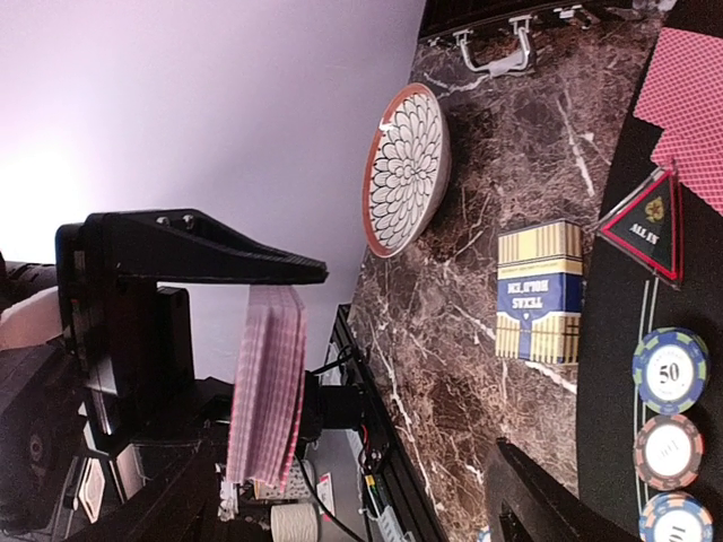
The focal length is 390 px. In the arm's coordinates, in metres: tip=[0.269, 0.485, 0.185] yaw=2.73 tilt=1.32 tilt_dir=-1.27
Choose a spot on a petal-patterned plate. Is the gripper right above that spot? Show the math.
Petal-patterned plate: at (408, 164)
Spot straight below the gripper: (352, 468)
Gap right in the picture ≈ -0.233 m, after correcting for the viewing angle (in raw pixels, the point is right of the landing spot)
Gap up in the picture ≈ 0.307 m
Picture right, in the arm's axes = (cos(yaw), sin(yaw)) = (cos(2.73), sin(2.73)) = (-0.916, 0.400)
Picture up, in the arm's axes = (-sin(yaw), cos(yaw)) = (-0.400, -0.916)
Move = gap right × picture right + gap up × picture up = -0.233 × (-0.916, 0.400) + 0.307 × (-0.400, -0.916) = (0.091, -0.374) m
Goal = tip + move = (0.269, 0.485) + (0.091, -0.374) = (0.360, 0.111) m
Length of the move = √(0.091² + (-0.374)²) = 0.385 m
Lined up (within 0.02 m)? 0.385 ≥ 0.02, so no
